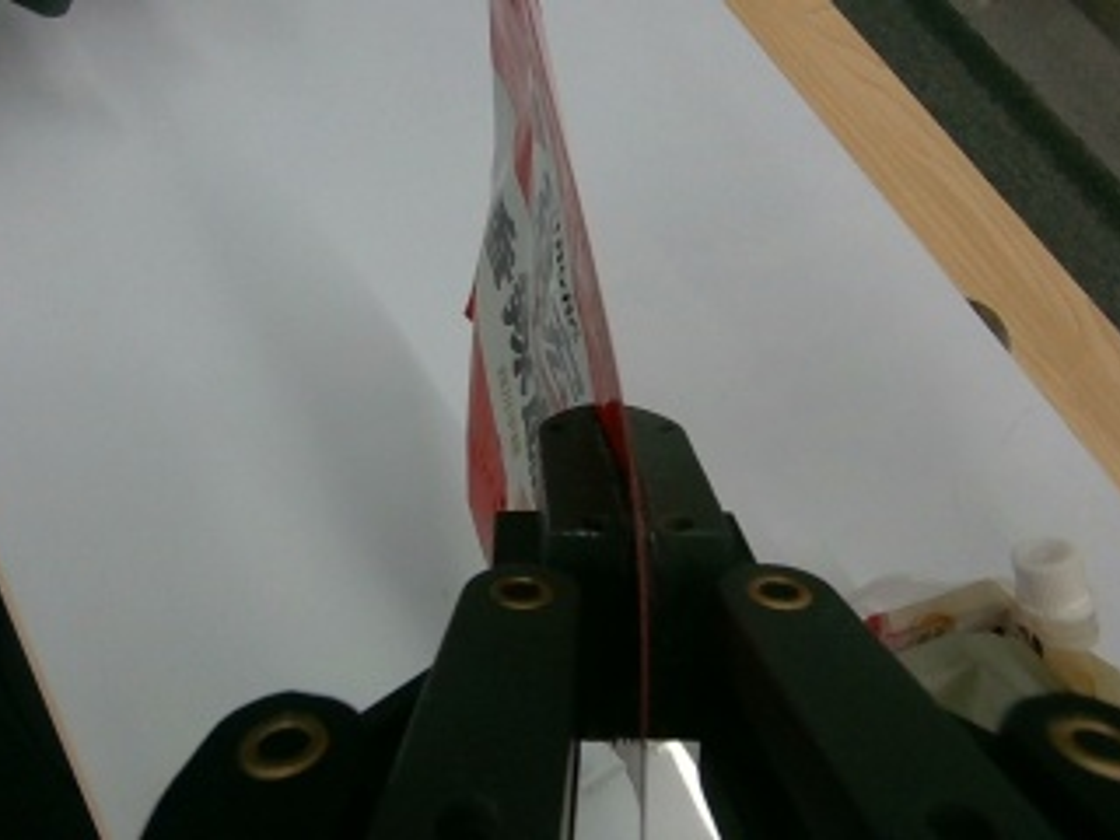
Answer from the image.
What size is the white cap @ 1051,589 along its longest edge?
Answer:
2.9 centimetres
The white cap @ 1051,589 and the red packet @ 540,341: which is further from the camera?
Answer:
The white cap
